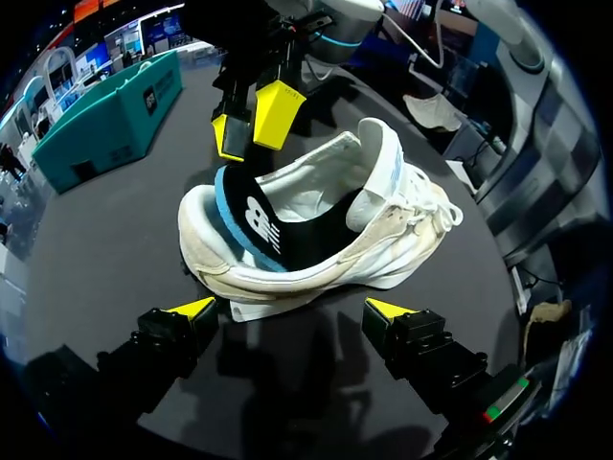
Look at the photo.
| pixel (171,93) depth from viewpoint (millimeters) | 354 |
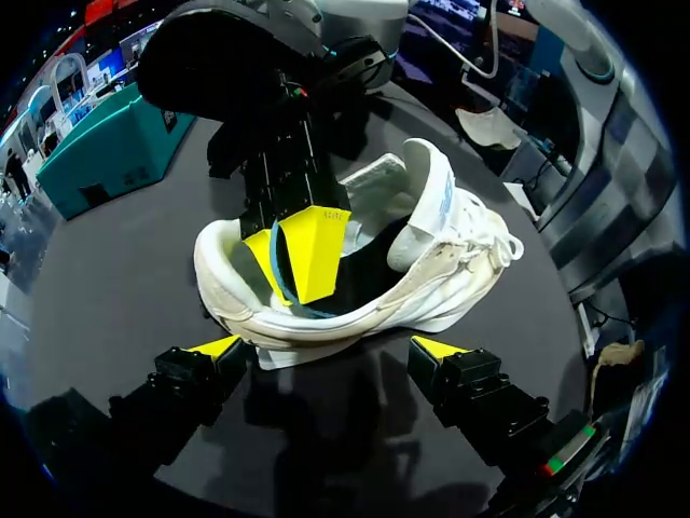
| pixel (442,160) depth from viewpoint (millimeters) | 84 |
